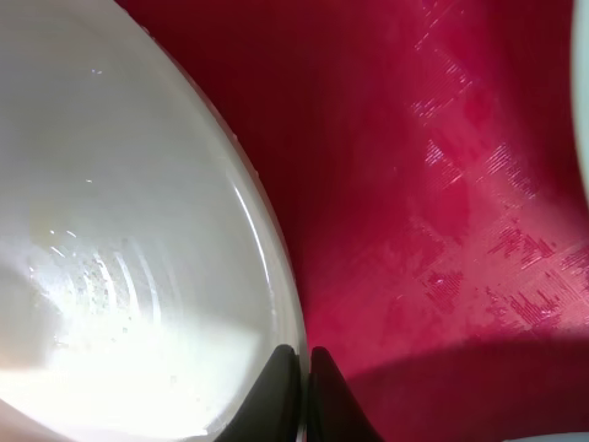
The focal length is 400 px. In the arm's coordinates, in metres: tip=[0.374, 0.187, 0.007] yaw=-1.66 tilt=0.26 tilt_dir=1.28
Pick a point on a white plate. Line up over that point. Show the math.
White plate: at (112, 264)
Going straight down, the gripper lands at: (313, 329)
Offset right in the picture ≈ -0.057 m
Offset up in the picture ≈ 0.014 m
Picture right, in the arm's axes = (cos(yaw), sin(yaw)) = (cos(-1.66), sin(-1.66)) = (-0.089, -0.996)
Picture up, in the arm's axes = (-sin(yaw), cos(yaw)) = (0.996, -0.089)
Move = offset right · picture right + offset up · picture up = -0.057 · (-0.089, -0.996) + 0.014 · (0.996, -0.089) = (0.019, 0.056) m
Goal = tip + move = (0.374, 0.187) + (0.019, 0.056) = (0.393, 0.243) m
Distance to move = √(0.019² + 0.056²) = 0.059 m
Lined up already (within 0.02 m)? 0.059 ≥ 0.02, so no
